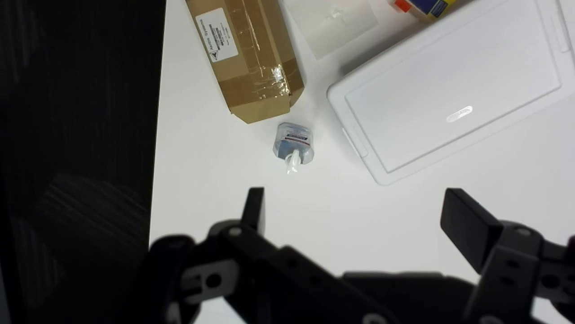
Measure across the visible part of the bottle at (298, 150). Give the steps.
Physical size: about 7.2 cm
Edges: (274, 144), (313, 154)
Size in the image = sqrt((313 - 274)^2 + (154 - 144)^2) = 40 px
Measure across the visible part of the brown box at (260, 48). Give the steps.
Physical size: about 14.4 cm
Edges: (210, 64), (290, 39)
Size in the image = sqrt((290 - 210)^2 + (64 - 39)^2) = 84 px
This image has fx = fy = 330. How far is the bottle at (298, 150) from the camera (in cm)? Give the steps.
Distance = focal length * physical size / size in the image = 330 * 7.2 / 40 = 59.4 cm
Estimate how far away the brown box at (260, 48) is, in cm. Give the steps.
Distance = focal length * physical size / size in the image = 330 * 14.4 / 84 = 56.6 cm
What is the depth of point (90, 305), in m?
1.953
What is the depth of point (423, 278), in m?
0.095
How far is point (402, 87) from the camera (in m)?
0.509
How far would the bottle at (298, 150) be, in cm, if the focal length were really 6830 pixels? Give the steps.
Distance = focal length * physical size / size in the image = 6830 * 7.2 / 40 = 1229.4 cm
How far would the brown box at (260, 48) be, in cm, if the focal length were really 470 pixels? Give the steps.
Distance = focal length * physical size / size in the image = 470 * 14.4 / 84 = 80.6 cm
